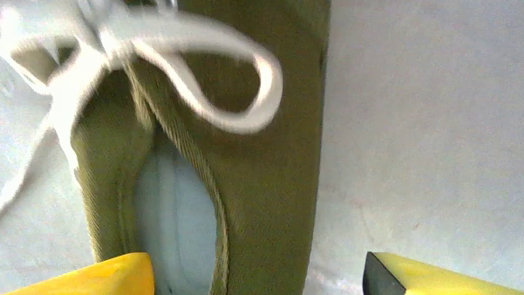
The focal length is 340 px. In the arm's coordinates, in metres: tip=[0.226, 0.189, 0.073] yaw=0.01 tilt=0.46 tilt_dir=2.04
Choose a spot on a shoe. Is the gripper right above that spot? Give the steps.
Shoe: at (207, 188)
Where the gripper would land: (267, 254)
Error right in the picture ≈ -0.018 m
Error up in the picture ≈ 0.020 m
Picture right, in the arm's axes = (cos(yaw), sin(yaw)) = (cos(0.01), sin(0.01)) = (1.000, 0.010)
Picture up, in the arm's axes = (-sin(yaw), cos(yaw)) = (-0.010, 1.000)
Move = error right * picture right + error up * picture up = -0.018 * (1.000, 0.010) + 0.020 * (-0.010, 1.000) = (-0.018, 0.020) m
New position = tip + move = (0.226, 0.189) + (-0.018, 0.020) = (0.208, 0.209) m
Length of the move = sqrt((-0.018)^2 + 0.020^2) = 0.027 m
Lined up (within 0.02 m)? 0.027 >= 0.02, so no
